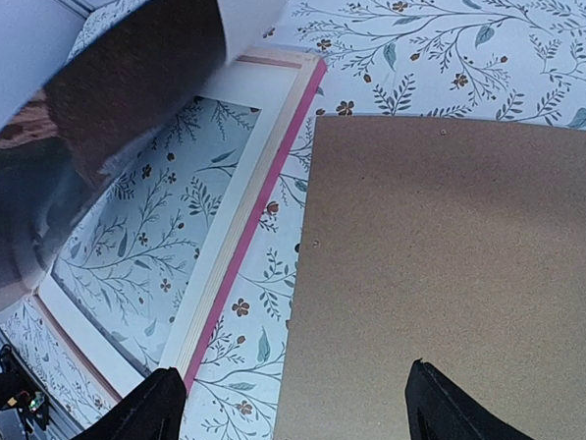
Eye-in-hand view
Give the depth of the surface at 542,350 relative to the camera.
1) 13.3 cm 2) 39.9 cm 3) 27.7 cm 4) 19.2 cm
4
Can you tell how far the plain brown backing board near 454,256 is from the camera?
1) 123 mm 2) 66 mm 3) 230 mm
3
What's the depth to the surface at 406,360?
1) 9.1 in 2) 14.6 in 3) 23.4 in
1
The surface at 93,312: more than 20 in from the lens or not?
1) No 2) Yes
1
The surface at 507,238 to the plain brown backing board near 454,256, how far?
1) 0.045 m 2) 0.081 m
1
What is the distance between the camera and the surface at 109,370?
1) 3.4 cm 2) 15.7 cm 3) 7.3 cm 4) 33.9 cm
4
